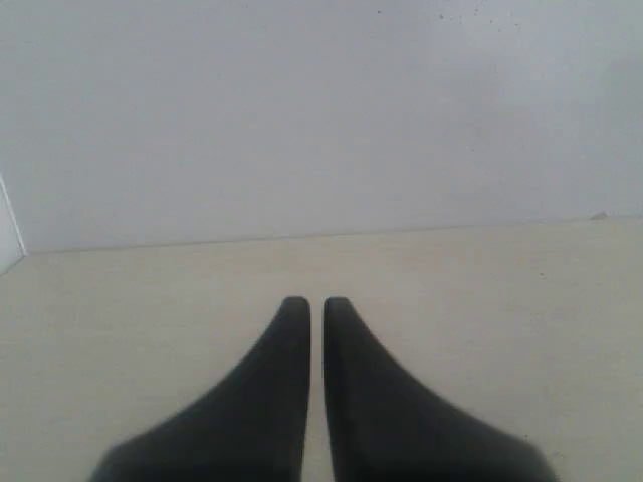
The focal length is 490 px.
Depth order question: does the surface at <26, 69> come after the surface at <578, 338> going away from the camera? (Y/N)
Y.
Taking depth into account, what's the distance between the surface at <167, 207> and the surface at <435, 318>? Report lengths in inches. No need to be exact. Just the number.
15
Between the surface at <610, 402> and the surface at <435, 318>, what's closest to the camera?
surface at <610, 402>
closer to camera: the surface at <370, 215> or the surface at <285, 350>?
surface at <285, 350>
Tell me the distance from the viewpoint to the surface at <167, 207>. Report lengths in inches. No need to be exact. Just the number.
26
